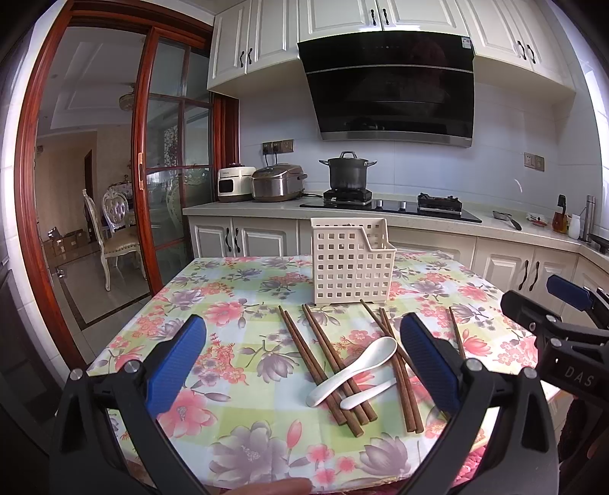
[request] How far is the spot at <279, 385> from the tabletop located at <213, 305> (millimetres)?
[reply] approx. 235mm
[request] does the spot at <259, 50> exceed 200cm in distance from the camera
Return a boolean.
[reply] false
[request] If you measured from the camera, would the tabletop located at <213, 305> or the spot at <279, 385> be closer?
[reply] the spot at <279, 385>
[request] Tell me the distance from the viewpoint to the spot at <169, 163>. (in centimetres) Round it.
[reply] approx. 130cm
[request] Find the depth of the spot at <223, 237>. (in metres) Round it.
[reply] approx. 1.23m
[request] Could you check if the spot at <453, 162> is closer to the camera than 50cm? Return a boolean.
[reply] false
